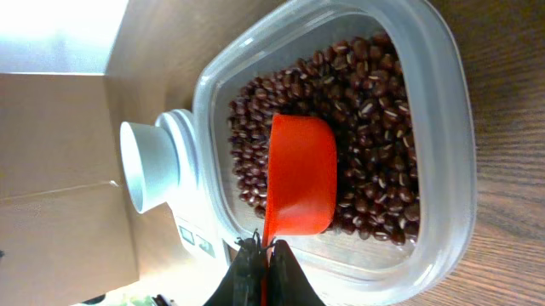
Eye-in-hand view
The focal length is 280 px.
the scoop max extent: 5.1 cm
